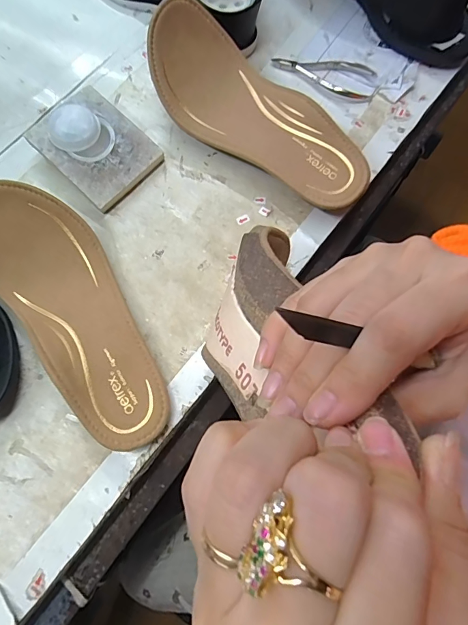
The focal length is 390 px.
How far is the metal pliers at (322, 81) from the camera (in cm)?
38.9
